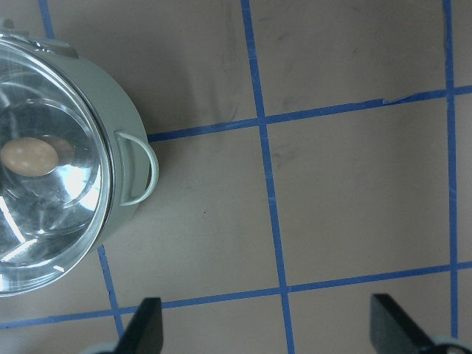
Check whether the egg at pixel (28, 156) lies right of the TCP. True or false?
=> false
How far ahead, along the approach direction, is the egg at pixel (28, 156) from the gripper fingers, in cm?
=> 21.8 cm
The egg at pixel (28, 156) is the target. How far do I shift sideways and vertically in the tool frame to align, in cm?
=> left 24.1 cm and up 6.1 cm
